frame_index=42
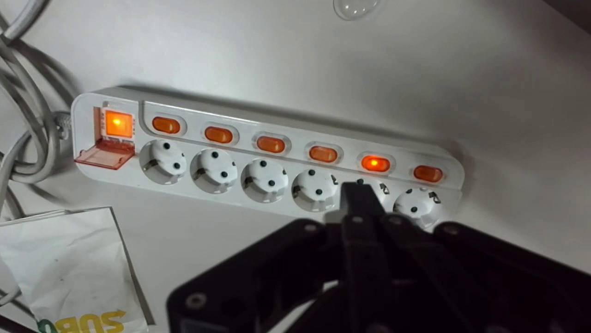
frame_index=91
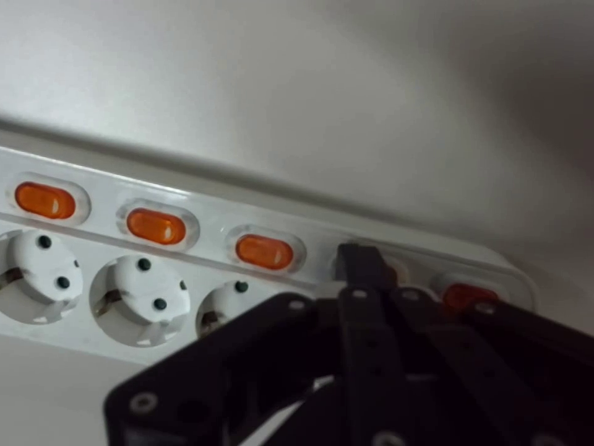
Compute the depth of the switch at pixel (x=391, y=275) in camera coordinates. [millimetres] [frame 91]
The depth is 146 millimetres.
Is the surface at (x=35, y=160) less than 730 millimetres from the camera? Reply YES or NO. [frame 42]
YES.
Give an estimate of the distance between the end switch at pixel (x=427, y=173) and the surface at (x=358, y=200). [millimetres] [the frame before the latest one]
Best guess: 147 millimetres.
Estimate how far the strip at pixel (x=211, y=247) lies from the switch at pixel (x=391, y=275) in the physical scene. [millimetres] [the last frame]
I'd say 70 millimetres.
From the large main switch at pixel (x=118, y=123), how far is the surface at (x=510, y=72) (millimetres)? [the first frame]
Approximately 317 millimetres.
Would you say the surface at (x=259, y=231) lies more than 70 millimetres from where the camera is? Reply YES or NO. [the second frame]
YES.
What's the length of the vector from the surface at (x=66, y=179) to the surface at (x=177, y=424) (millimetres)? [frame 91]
116 millimetres
